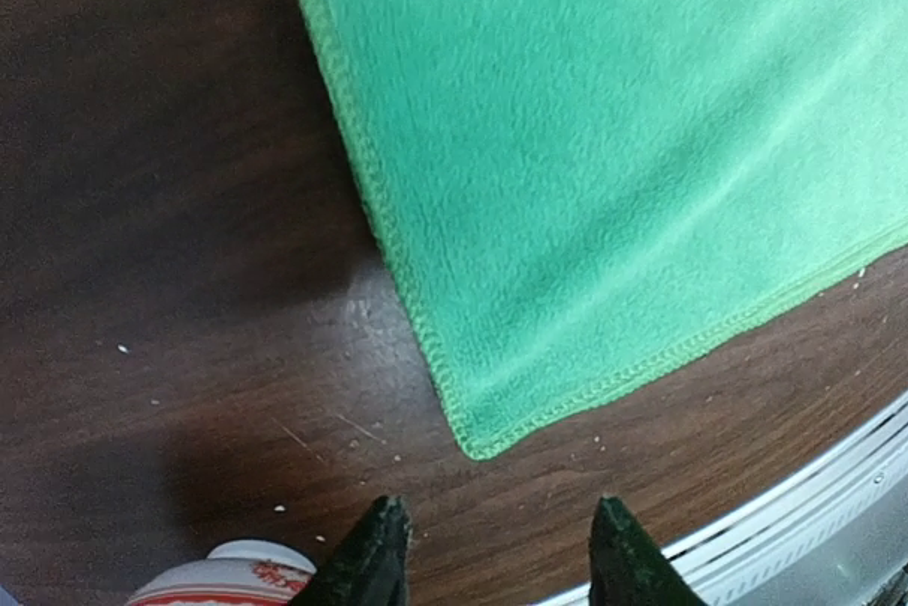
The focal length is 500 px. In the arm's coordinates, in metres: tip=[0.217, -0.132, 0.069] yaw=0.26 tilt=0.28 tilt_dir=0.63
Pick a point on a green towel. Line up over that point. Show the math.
Green towel: pixel (633, 126)
Spot straight below the gripper: (453, 404)
Error right in the picture ≈ 0.052 m
Error up in the picture ≈ 0.073 m
Picture right, in the arm's axes = (cos(yaw), sin(yaw)) = (cos(0.26), sin(0.26)) = (0.966, 0.257)
Picture up, in the arm's axes = (-sin(yaw), cos(yaw)) = (-0.257, 0.966)
Move = error right × picture right + error up × picture up = 0.052 × (0.966, 0.257) + 0.073 × (-0.257, 0.966) = (0.031, 0.084) m
Goal = tip + move = (0.217, -0.132) + (0.031, 0.084) = (0.248, -0.048) m
Distance to move = √(0.031² + 0.084²) = 0.090 m
Lined up to begin with (within 0.02 m)? 0.090 ≥ 0.02, so no
